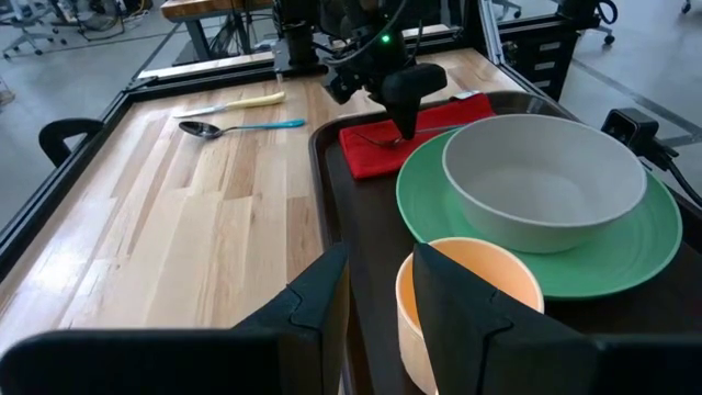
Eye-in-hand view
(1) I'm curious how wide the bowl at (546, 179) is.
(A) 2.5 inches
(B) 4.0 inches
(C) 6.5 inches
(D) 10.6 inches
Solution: C
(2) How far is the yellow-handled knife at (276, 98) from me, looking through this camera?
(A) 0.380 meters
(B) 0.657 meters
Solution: B
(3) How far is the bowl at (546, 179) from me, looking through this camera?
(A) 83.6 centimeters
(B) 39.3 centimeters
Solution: B
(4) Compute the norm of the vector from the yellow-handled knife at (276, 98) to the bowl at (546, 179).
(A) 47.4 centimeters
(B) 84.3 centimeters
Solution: A
